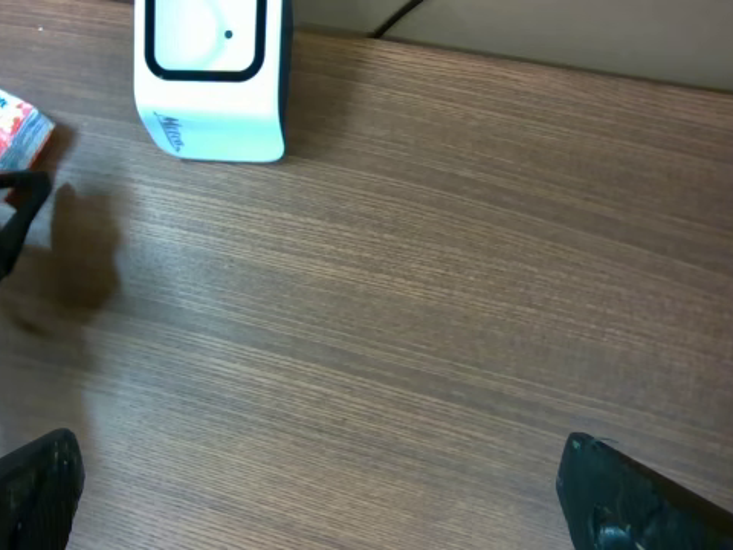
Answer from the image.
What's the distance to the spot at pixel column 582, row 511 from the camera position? 90 mm.
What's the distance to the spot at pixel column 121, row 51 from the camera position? 358 mm.
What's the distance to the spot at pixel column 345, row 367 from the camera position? 312 mm.
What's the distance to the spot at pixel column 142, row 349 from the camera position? 313 mm.
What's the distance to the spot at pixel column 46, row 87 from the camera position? 352 mm.
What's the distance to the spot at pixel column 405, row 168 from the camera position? 340 mm.
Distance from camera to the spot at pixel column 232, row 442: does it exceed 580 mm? No.
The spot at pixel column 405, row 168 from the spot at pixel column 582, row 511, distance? 275 mm.
